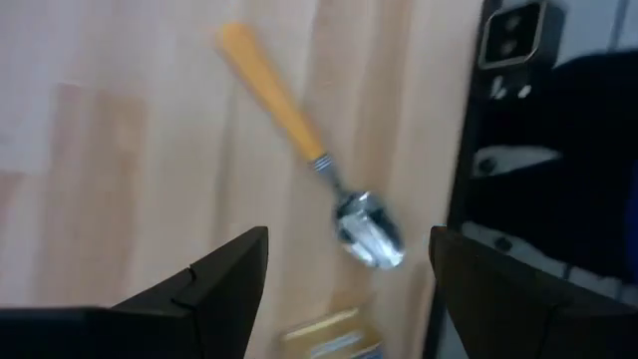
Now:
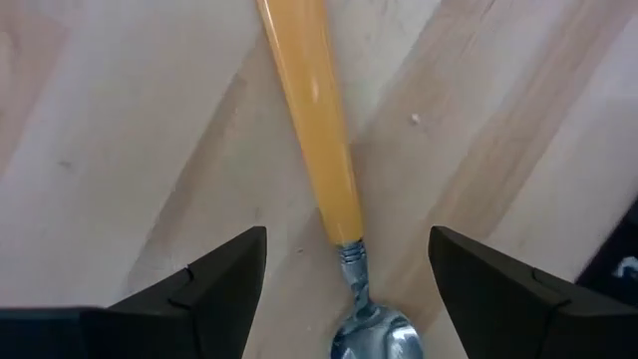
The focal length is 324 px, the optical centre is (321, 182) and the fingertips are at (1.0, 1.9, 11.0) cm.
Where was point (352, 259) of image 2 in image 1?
[324, 167]
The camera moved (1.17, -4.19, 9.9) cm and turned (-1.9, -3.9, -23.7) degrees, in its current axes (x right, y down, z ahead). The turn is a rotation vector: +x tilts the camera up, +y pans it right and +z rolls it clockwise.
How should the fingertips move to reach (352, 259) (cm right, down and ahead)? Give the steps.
Match in image 1: (324, 167)
Lens distortion: small
Without the rotation = (324, 167) rotated by (1.9, 3.9, 23.7) degrees = (354, 163)
Disparity in y = 163 - 259 = -96 px
Pixels from centre = 163 - 182 = -19 px
Depth = (focal length * move down - pixels from centre * move ahead) / disparity = (324 * (-4.19) - (-19) * 9.9) / (-96) = (-1357.56 - (-188.1)) / (-96) = -1169.46 / (-96) = 12.2 cm
Right of the camera = (x - centre x) * depth / focal length = (352 - 321) * 12.2 / 324 = 1.2 cm
Down from the camera = (y - centre y) * depth / focal length = (259 - 182) * 12.2 / 324 = 2.9 cm
From the fingertips = (right, down, depth) - fingertips = (1.2, 2.9, 12.2) - (1.0, 1.9, 11.0) = (0.2, 1.0, 1.2) cm
Between the fingers? maybe
